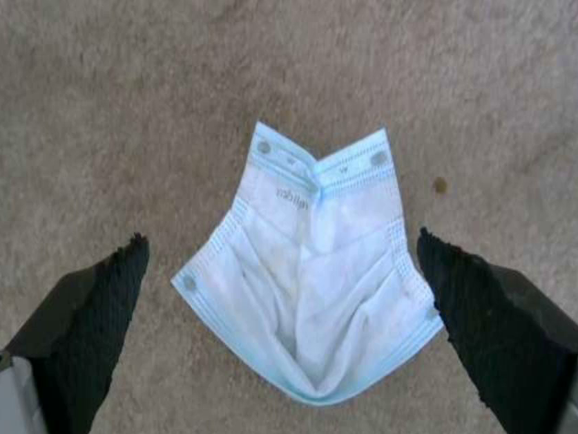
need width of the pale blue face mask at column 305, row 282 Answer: 12.1 cm or so.
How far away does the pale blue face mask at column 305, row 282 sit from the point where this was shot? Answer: Depth: 18.0 cm.
